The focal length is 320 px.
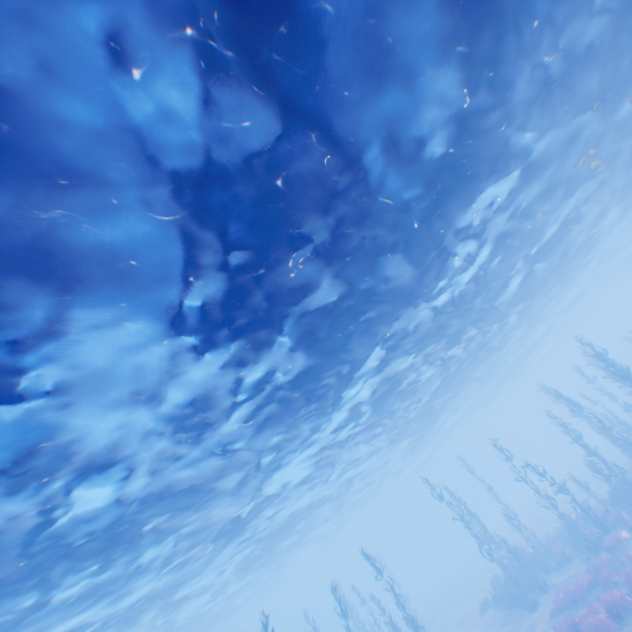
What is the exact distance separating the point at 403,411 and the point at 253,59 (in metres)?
24.8

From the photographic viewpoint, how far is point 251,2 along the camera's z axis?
479cm

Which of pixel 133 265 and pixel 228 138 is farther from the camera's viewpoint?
pixel 133 265

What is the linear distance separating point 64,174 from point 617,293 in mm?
80422

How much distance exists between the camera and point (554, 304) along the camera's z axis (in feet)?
106

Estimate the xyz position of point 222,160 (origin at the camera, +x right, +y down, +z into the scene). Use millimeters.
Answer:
(-1766, -2944, 5980)

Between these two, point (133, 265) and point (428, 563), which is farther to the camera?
point (428, 563)

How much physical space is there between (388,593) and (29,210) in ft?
336

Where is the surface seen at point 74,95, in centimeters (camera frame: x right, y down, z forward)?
(-335, -306, 438)

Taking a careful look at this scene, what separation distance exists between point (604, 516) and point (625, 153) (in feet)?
71.1

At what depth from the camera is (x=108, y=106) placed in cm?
464

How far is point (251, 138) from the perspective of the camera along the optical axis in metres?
6.02

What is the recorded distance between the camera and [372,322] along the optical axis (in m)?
13.3

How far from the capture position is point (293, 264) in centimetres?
867

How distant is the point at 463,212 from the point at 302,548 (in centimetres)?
4583

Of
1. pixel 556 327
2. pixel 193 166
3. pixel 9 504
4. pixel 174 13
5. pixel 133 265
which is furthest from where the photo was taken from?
pixel 556 327

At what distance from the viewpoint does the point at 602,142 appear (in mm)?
14656

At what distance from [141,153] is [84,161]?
830mm

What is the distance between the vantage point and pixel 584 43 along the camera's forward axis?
9.59 m

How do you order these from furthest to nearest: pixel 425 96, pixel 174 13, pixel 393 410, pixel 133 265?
pixel 393 410, pixel 425 96, pixel 133 265, pixel 174 13

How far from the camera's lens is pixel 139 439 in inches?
383

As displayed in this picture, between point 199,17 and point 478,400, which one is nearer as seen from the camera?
point 199,17

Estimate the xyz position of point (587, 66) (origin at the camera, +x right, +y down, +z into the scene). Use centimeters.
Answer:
(891, -819, 1038)
